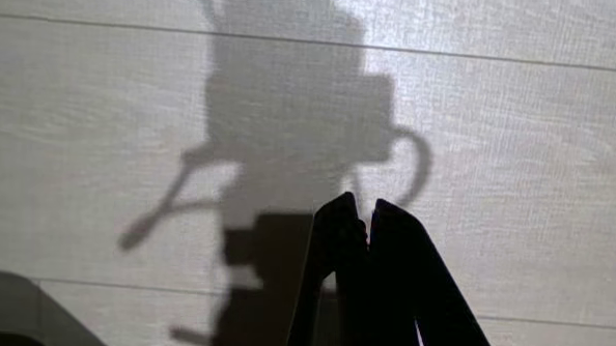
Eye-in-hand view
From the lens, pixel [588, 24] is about 48 cm away.
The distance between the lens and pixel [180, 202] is 51 cm.
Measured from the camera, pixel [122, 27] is 49 cm away.
